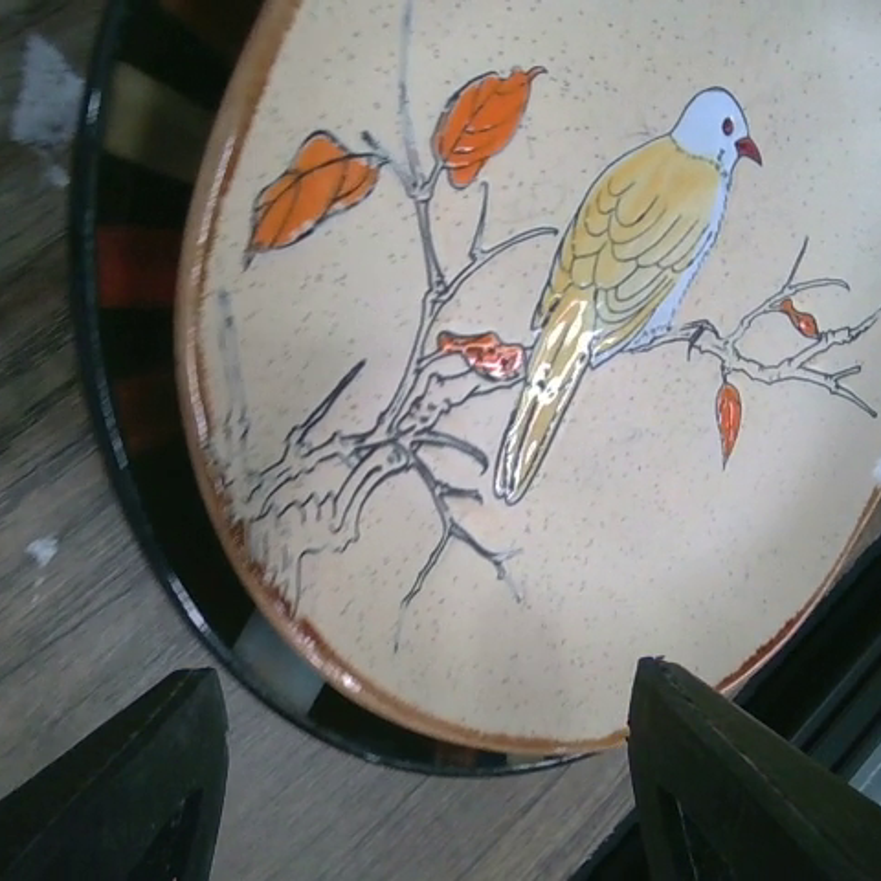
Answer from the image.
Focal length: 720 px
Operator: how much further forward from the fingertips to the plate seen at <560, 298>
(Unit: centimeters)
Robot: 7.8
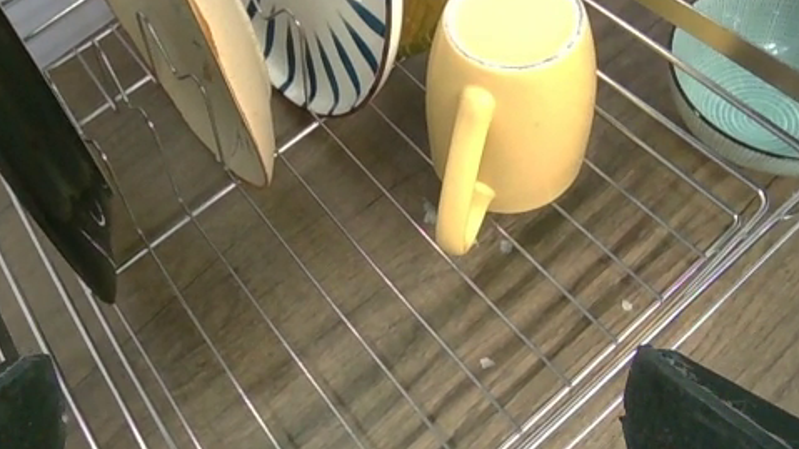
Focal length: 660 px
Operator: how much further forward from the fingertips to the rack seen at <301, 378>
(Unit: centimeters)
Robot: 18.6
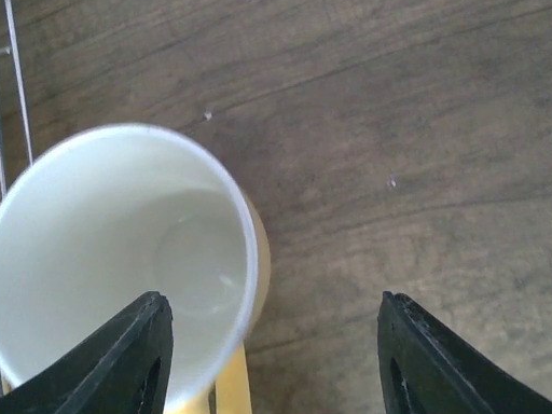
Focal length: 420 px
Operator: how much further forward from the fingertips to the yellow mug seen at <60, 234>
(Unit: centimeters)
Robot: 4.5
